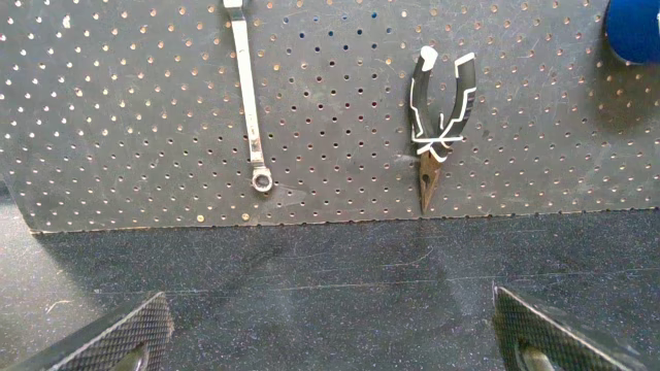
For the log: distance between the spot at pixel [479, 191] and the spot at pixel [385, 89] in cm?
15.2
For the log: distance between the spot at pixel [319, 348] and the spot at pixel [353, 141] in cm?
19.1
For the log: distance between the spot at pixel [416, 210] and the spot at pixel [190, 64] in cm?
27.2
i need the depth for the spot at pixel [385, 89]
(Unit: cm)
31.4
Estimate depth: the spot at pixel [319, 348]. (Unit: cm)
24.7
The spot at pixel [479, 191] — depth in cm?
35.8
